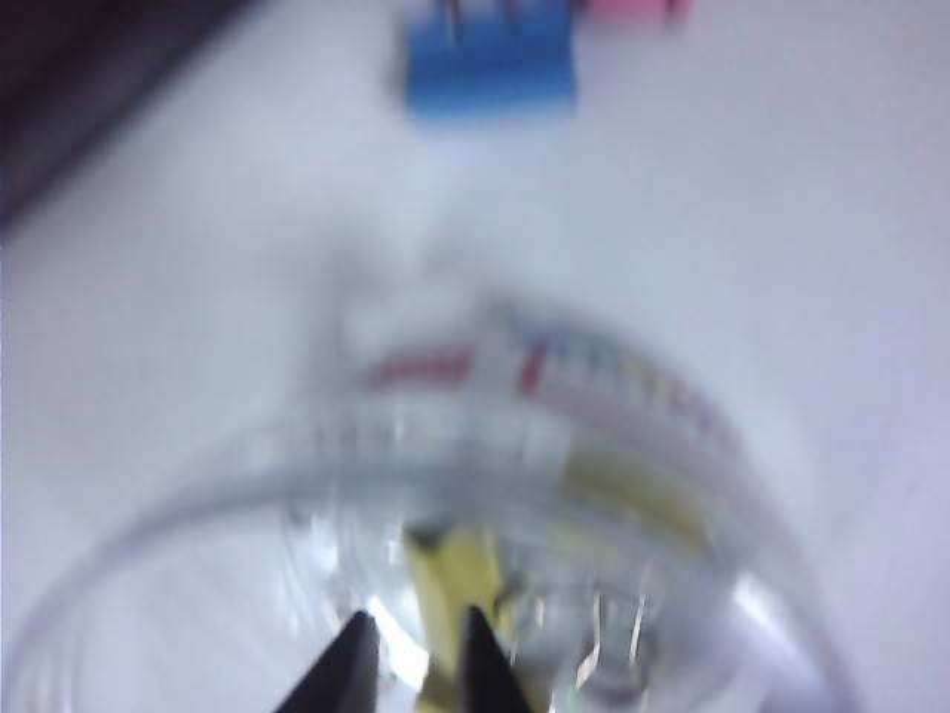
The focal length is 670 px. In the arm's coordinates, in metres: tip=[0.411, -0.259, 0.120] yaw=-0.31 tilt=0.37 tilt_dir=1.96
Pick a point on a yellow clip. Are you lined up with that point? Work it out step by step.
Yellow clip: at (446, 574)
Going straight down, the gripper lands at: (481, 522)
Gap right in the image ≈ -0.007 m
Gap up in the image ≈ -0.012 m
Image right, in the arm's axes = (cos(yaw), sin(yaw)) = (cos(-0.31), sin(-0.31)) = (0.952, -0.305)
Image up, in the arm's axes = (-sin(yaw), cos(yaw)) = (0.305, 0.952)
Move = gap right × image right + gap up × image up = -0.007 × (0.952, -0.305) + (-0.012) × (0.305, 0.952) = (-0.010, -0.009) m
Goal = tip + move = (0.411, -0.259) + (-0.010, -0.009) = (0.401, -0.268) m
Distance to move = √((-0.010)² + (-0.009)²) = 0.013 m
Lined up (within 0.02 m)? 0.013 < 0.02, so yes
